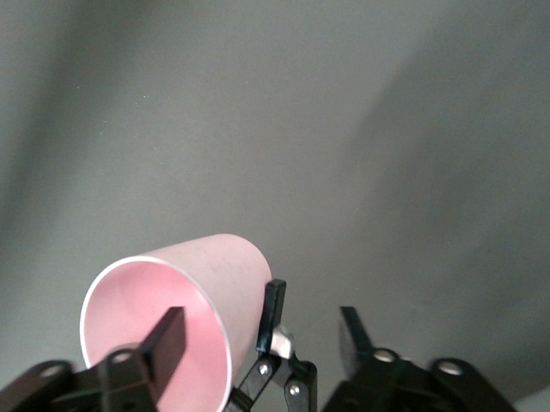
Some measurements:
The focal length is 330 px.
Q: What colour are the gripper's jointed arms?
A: The gripper's jointed arms are black.
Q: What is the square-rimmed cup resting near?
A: The cup's rim is round, not square, and it is next to the dark gripper parts.
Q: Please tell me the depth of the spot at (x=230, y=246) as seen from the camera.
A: Estimated at 204 millimeters.
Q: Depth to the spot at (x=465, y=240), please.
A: 561 millimeters or so.
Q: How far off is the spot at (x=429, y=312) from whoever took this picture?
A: Roughly 616 millimeters.
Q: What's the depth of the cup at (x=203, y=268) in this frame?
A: 163 millimeters, roughly.
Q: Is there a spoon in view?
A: No, there isn't.
